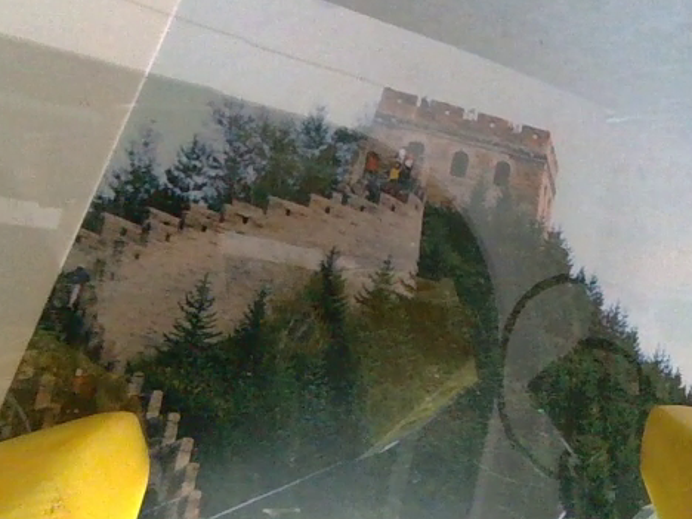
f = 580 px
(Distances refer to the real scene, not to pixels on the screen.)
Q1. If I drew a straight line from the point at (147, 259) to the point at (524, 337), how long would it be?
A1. 7.6 centimeters

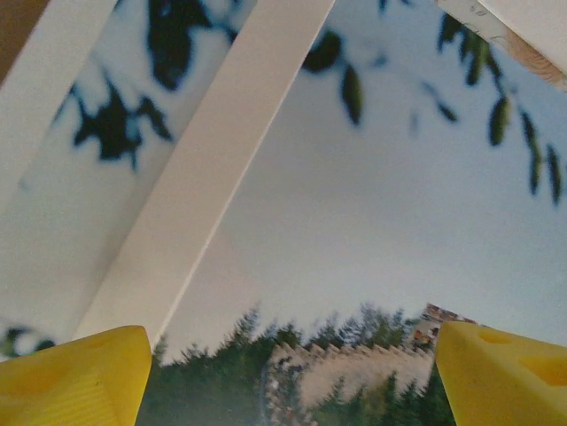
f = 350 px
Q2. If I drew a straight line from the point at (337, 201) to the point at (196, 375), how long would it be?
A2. 8.2 centimeters

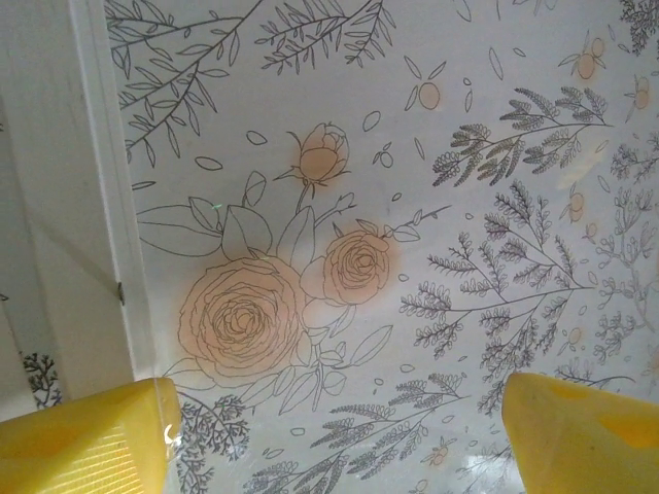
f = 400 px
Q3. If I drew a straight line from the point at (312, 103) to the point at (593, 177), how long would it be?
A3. 14.9 centimeters

